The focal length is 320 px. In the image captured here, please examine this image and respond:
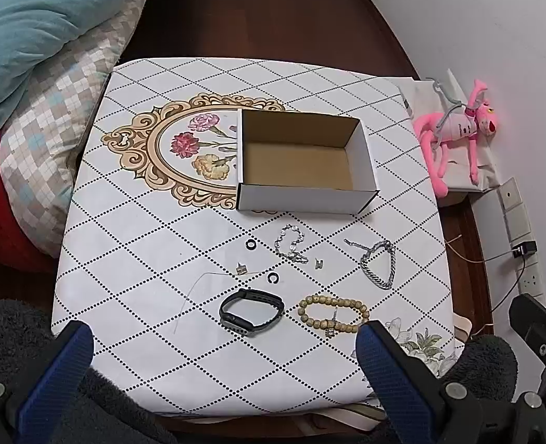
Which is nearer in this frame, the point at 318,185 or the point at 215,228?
the point at 215,228

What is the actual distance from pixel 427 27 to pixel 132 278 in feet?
4.61

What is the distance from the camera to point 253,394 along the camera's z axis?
0.34m

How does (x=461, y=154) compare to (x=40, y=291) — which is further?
(x=461, y=154)

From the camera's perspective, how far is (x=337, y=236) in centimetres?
43.5

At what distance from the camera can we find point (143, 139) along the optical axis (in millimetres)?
448

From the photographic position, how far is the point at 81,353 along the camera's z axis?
0.284ft

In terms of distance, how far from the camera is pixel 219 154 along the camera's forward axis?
45.7 cm

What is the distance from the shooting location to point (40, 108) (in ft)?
1.31

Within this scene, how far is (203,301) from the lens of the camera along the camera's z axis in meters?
0.37

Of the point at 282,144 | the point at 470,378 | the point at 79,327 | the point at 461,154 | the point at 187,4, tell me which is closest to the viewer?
the point at 79,327

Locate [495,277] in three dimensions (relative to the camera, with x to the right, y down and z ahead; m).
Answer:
(0.723, 0.166, 0.830)

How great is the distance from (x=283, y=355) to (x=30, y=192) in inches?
16.97

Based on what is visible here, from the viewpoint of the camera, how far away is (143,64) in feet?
1.69

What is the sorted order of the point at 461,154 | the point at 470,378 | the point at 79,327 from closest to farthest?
the point at 79,327 < the point at 470,378 < the point at 461,154

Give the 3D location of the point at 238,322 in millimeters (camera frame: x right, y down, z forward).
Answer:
(-38, 118, 360)

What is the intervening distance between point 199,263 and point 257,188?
4.65 inches

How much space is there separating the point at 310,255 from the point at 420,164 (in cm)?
27.3

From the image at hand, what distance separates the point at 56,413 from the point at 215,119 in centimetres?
47.2

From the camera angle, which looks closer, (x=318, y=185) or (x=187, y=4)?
(x=318, y=185)

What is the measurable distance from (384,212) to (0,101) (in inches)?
24.58

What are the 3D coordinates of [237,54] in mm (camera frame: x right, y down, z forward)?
(-128, -695, 1195)

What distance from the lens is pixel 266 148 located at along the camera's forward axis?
1.541 ft
